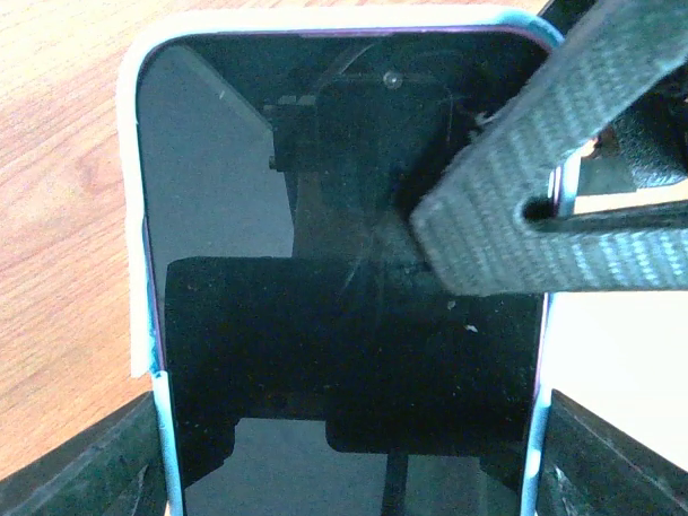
Input: Estimate the distance between the camera and the pale blue case near (135, 209). Use a full sentence.
Output: The photo places the pale blue case near (135, 209) at a depth of 7.4 cm.
Input: Tell me how far into the scene the dark screen near (324, 323) sits, measured from the camera. Use a full sentence.
Output: In camera coordinates, the dark screen near (324, 323) has a depth of 7.8 cm.
Input: Guess how far the surface at (202, 338) is from the lens. Use a full sentence.
Output: The scene depth at the surface at (202, 338) is 7.9 cm.
Input: What is the depth value of the surface at (588, 417)? Use a full sentence.
Output: The surface at (588, 417) sits 7.1 cm from the camera.
Input: Taking depth into account, what's the distance between the surface at (505, 385) and the pale blue case near (135, 209)? Use a full sentence.
Output: The vector from the surface at (505, 385) to the pale blue case near (135, 209) has a length of 7.1 cm.
Input: Estimate depth: the surface at (505, 385). Use a full sentence.
Output: The range from the camera to the surface at (505, 385) is 7.8 cm.
Input: Depth reading at the surface at (342, 40)? Use a full sentence.
Output: The photo places the surface at (342, 40) at a depth of 6.8 cm.
